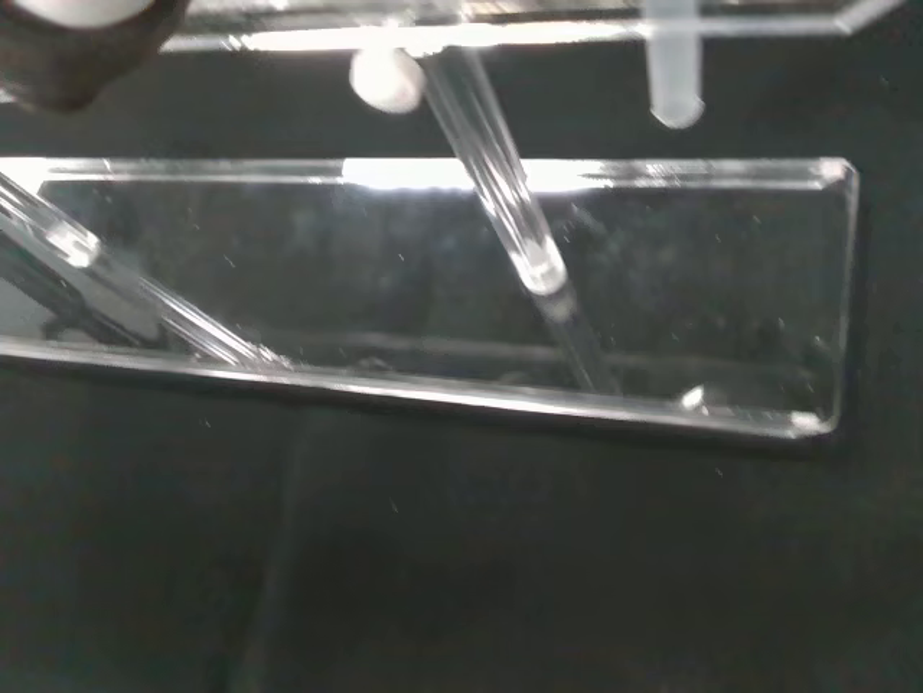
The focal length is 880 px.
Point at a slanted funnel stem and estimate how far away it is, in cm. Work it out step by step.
Location: (498, 195)
Edges: (473, 182), (520, 162)
Apparent size = sqrt((520 - 473)**2 + (182 - 162)**2) = 51 px
True size ~ 1.4 cm
Distance from the camera = focal length * true size / apparent size = 880 * 1.4 / 51 = 24.2 cm
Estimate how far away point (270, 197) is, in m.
0.364
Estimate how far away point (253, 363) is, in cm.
33.4
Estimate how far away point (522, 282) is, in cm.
29.4
